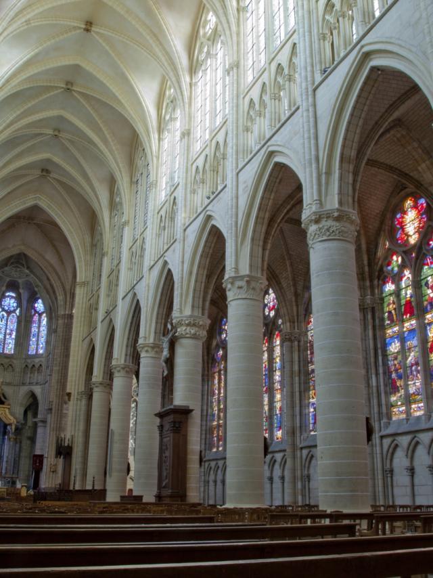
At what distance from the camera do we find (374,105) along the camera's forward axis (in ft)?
44.5

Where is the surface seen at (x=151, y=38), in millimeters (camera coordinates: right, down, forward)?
(-2597, -10074, 24500)

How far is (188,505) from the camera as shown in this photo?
49.6 feet

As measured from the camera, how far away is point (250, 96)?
17.8 metres

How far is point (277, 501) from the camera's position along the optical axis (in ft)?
79.2

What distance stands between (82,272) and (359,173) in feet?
96.5

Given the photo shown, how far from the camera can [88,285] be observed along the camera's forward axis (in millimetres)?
39500

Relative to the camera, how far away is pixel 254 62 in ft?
59.8

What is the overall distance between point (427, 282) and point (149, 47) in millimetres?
15036

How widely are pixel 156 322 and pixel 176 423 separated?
6.26 metres

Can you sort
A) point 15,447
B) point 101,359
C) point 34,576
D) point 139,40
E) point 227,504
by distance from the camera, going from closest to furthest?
point 34,576
point 227,504
point 139,40
point 101,359
point 15,447

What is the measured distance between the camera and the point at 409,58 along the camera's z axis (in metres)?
10.8

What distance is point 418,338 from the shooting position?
60.2 ft

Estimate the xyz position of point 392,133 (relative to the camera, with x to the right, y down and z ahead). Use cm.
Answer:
(511, -452, 1773)

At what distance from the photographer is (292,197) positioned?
17.5m

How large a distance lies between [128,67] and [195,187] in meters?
8.58

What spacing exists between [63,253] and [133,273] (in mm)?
19430

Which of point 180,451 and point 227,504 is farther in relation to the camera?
point 180,451

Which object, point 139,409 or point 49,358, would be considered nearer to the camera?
point 139,409

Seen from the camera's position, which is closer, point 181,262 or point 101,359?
point 181,262

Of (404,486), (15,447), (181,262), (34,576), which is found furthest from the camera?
(15,447)

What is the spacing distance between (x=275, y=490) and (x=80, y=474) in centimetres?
1416

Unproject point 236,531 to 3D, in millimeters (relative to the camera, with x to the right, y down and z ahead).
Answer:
(133, 1618, 4066)
